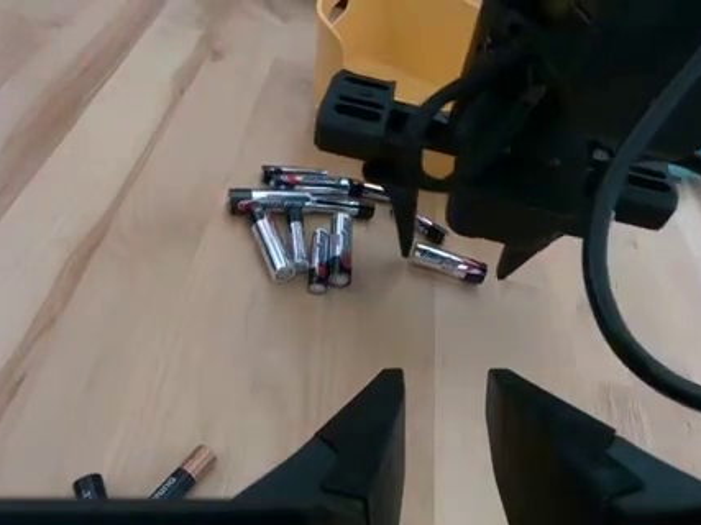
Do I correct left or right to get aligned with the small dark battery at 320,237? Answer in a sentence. Aligning the TCP with the small dark battery at 320,237 requires a shift to the left.
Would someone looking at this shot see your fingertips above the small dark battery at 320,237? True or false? False.
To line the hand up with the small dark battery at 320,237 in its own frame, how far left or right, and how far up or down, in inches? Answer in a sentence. The in-plane displacement from the gripper axis to the small dark battery at 320,237 amounts to 2.2 inches to the left and 0.9 inches down.
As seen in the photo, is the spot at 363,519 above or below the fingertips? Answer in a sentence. The spot at 363,519 appears below the fingertips in the photo.
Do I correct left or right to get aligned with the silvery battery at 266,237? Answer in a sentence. Aligning the TCP with the silvery battery at 266,237 requires a shift to the left.
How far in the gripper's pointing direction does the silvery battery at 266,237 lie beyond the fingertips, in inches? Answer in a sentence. Depth-wise, along the approach, the silvery battery at 266,237 lies in front of the fingers by 7.9 inches.
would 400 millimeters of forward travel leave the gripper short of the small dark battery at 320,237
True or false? False.
